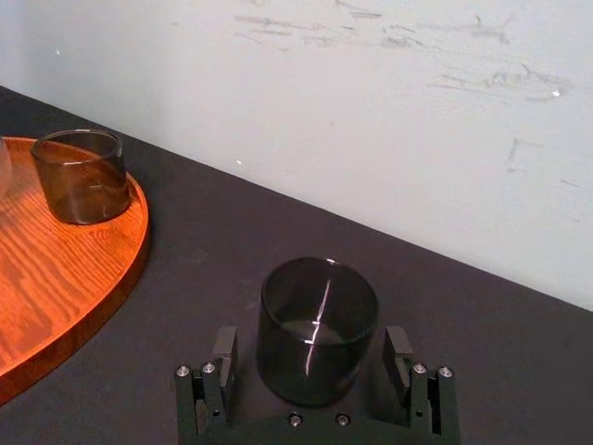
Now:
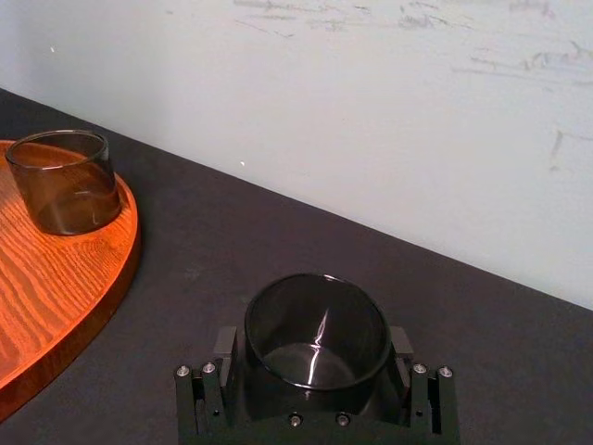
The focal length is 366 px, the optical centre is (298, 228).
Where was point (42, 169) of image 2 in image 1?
[62, 164]
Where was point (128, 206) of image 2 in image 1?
[137, 199]
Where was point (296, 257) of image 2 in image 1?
[290, 246]
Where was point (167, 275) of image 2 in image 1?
[175, 260]
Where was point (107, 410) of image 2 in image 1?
[131, 368]
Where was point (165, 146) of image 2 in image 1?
[166, 145]
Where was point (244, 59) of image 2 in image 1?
[243, 68]
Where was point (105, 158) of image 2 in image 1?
[119, 155]
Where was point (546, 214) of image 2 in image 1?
[506, 210]
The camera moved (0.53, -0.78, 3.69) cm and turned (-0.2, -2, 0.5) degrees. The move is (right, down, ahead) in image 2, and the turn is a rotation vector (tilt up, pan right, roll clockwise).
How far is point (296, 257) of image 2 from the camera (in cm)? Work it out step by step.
Match in image 1: (290, 246)
Lens distortion: small
With the camera's turn undone = (290, 246) rotated by (0.2, 2, -0.5) degrees = (303, 245)
Disparity in y = 245 - 257 = -12 px
Pixels from centre = 245 - 228 = 17 px
Depth = (focal length * move down - pixels from centre * move ahead) / disparity = (366 * (-0.78) - 17 * 3.69) / (-12) = (-285.48 - 62.73) / (-12) = -348.21 / (-12) = 29.0 cm
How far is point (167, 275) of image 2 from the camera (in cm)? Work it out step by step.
Match in image 1: (175, 260)
Lens distortion: small
With the camera's turn undone = (175, 260) rotated by (0.2, 2, -0.5) degrees = (189, 259)
Disparity in x = 189 - 167 = 22 px
Pixels from centre = 189 - 298 = -109 px
Depth = (focal length * move right - pixels from centre * move ahead) / disparity = (366 * 0.53 - (-109) * 3.69) / 22 = (193.98 - (-402.21)) / 22 = 596.19 / 22 = 27.1 cm
